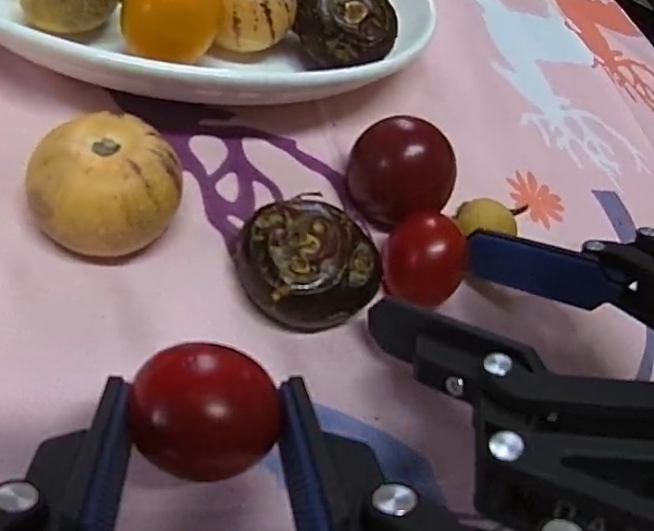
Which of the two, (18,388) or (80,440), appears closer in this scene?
(80,440)

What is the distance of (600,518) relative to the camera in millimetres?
91

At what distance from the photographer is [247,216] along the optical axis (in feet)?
0.623

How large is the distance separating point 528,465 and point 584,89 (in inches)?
12.95

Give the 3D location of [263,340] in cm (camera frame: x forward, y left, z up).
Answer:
(16.9, 1.9, -2.3)

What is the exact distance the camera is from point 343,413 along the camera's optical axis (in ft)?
0.545

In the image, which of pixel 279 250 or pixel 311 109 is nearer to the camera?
pixel 279 250

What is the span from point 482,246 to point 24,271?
15.1cm

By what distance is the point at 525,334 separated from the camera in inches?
8.35

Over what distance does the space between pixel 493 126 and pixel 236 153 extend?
0.489 feet

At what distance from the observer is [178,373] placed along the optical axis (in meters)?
0.105

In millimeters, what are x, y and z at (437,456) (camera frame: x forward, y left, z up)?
(169, -36, -59)

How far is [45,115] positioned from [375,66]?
0.407 feet

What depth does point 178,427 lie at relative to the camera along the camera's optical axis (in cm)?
10.2

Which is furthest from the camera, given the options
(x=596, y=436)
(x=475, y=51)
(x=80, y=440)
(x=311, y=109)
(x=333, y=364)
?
(x=475, y=51)

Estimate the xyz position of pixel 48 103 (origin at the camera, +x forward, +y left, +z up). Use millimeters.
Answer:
(186, 101, 61)

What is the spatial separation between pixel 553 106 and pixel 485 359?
241 millimetres

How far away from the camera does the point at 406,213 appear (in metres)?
0.197

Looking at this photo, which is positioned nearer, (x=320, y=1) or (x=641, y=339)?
(x=320, y=1)

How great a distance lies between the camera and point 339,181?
216 millimetres

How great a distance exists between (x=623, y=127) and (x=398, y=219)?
0.245 metres

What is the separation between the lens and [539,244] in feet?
0.604

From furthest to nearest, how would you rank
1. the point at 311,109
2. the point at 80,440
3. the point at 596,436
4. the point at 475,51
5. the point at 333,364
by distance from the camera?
the point at 475,51 → the point at 311,109 → the point at 333,364 → the point at 596,436 → the point at 80,440
